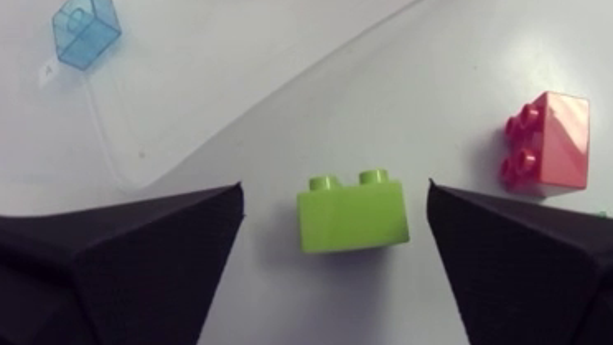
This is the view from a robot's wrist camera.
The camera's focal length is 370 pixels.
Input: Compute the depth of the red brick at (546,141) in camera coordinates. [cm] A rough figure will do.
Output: About 10 centimeters from the camera.
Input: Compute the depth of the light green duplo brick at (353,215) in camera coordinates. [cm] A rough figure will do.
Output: About 11 centimeters from the camera.
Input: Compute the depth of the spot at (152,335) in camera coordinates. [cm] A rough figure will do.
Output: About 7 centimeters from the camera.
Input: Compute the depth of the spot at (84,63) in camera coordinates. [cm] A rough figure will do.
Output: About 16 centimeters from the camera.
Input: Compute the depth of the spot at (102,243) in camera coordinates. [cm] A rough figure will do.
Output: About 5 centimeters from the camera.
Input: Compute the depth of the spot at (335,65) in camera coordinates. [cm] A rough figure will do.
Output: About 15 centimeters from the camera.
